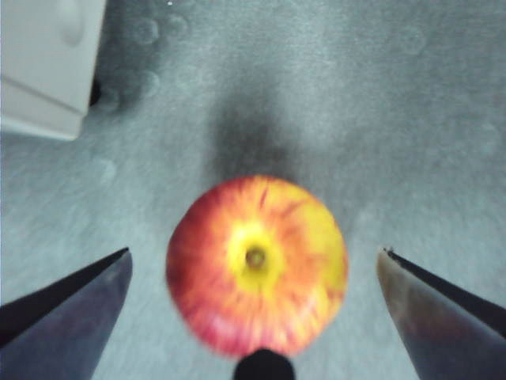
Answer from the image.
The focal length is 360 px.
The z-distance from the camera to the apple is 13 centimetres.
